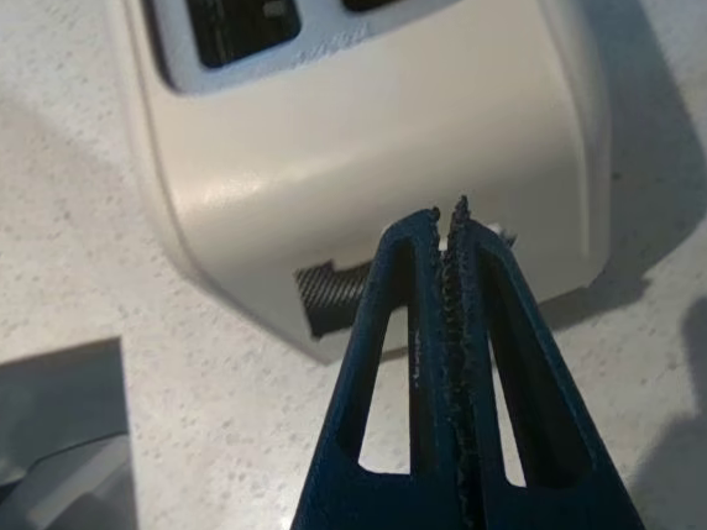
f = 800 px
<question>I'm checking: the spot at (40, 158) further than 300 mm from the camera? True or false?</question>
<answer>True.</answer>
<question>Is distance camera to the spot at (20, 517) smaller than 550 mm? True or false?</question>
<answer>False.</answer>
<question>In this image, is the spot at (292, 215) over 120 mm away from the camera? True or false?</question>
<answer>True.</answer>
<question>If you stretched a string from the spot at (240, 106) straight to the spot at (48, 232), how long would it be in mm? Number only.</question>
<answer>247</answer>
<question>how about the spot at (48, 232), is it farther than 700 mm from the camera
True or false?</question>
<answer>False.</answer>
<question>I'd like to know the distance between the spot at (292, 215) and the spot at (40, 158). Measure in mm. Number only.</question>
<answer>274</answer>
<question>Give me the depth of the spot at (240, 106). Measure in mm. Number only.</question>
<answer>211</answer>
